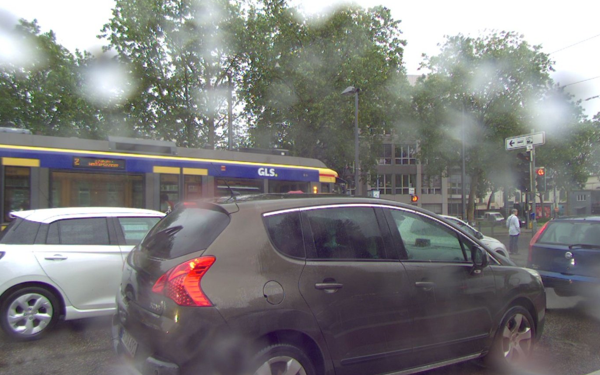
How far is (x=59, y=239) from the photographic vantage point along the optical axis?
506 cm

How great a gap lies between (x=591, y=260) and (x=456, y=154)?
1678 inches

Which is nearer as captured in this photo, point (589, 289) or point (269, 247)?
point (269, 247)

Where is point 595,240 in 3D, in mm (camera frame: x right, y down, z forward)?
(4087, 718, 6134)

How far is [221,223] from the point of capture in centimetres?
265

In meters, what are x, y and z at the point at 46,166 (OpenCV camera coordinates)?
(-6.06, -0.48, 9.96)

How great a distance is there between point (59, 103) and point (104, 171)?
42825mm

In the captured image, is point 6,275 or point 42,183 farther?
point 42,183

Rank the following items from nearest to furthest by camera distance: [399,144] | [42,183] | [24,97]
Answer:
1. [42,183]
2. [24,97]
3. [399,144]

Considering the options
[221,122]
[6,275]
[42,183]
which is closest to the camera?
[6,275]

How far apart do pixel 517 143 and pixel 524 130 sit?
20.2 inches

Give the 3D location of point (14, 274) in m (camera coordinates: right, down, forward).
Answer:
(-3.16, 0.92, 4.56)

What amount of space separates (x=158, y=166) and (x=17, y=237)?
22.5 ft

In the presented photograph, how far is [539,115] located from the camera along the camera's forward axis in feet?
141

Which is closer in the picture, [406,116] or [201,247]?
[201,247]

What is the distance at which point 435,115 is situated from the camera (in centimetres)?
4588

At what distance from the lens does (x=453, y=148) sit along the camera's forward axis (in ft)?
161

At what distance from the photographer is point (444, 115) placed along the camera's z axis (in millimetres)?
45718

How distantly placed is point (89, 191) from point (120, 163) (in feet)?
3.39

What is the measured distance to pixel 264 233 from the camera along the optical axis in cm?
280

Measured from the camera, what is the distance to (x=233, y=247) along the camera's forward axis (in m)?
2.73

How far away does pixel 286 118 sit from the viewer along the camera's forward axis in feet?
113

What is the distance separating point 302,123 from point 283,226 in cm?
2997
